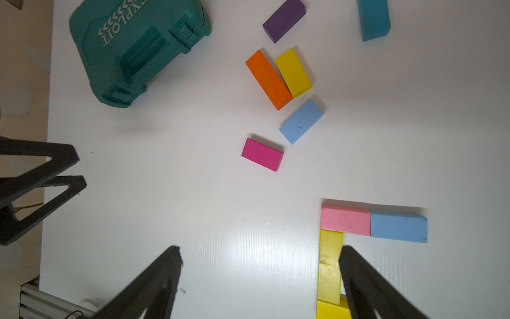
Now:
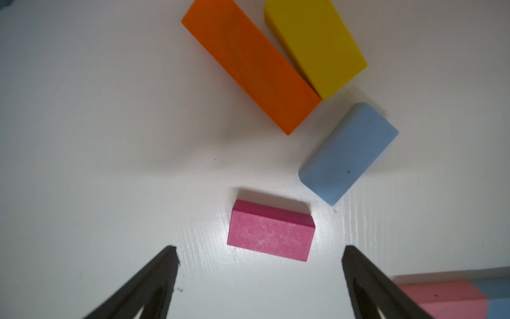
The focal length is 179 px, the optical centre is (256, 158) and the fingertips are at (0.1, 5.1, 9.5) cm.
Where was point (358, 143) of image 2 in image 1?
[306, 115]
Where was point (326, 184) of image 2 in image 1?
[289, 132]
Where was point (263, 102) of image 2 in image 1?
[269, 94]
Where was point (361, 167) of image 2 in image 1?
[306, 126]
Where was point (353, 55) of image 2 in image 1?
[306, 80]
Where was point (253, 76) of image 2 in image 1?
[267, 84]
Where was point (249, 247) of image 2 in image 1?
[250, 159]
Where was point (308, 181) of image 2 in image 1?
[282, 130]
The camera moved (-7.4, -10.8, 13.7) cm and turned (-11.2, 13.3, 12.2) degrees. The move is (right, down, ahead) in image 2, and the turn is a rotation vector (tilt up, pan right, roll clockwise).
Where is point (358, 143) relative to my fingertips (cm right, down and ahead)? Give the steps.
Match in image 1: (306, 115)
Lens distortion: small
With the camera's turn undone = (306, 115) rotated by (11.2, -13.3, -12.2) degrees = (251, 72)
Parallax in x = 251 - 358 = -107 px
Pixels from centre = 251 - 256 = -5 px
Depth = (focal length × move right - pixels from centre × move ahead) / parallax = (179 × (-7.4) - (-5) × 13.7) / (-107) = (-1324.6 - (-68.5)) / (-107) = -1256.1 / (-107) = 11.7 cm
Right of the camera = (x - centre x) × depth / focal length = (358 - 256) × 11.7 / 179 = 6.7 cm
Down from the camera = (y - centre y) × depth / focal length = (143 - 158) × 11.7 / 179 = -1.0 cm
Offset = (right, down, depth) - fingertips = (6.7, -1.0, 11.7) - (0.1, 5.1, 9.5) = (6.6, -6.1, 2.2) cm
If I closed now, would that point be between the fingertips? no
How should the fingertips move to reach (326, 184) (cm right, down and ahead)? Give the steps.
Match in image 1: (289, 132)
Lens distortion: small
With the camera's turn undone = (289, 132) rotated by (11.2, -13.3, -12.2) degrees = (238, 93)
Parallax in y = 93 - 184 = -91 px
Pixels from centre = 93 - 158 = -65 px
Depth = (focal length × move down - pixels from centre × move ahead) / parallax = (179 × (-10.8) - (-65) × 13.7) / (-91) = (-1933.2 - (-890.5)) / (-91) = -1042.7 / (-91) = 11.5 cm
Right of the camera = (x - centre x) × depth / focal length = (326 - 256) × 11.5 / 179 = 4.5 cm
Down from the camera = (y - centre y) × depth / focal length = (184 - 158) × 11.5 / 179 = 1.7 cm
Offset = (right, down, depth) - fingertips = (4.5, 1.7, 11.5) - (0.1, 5.1, 9.5) = (4.4, -3.4, 2.0) cm
If I closed now, would that point be between the fingertips? no
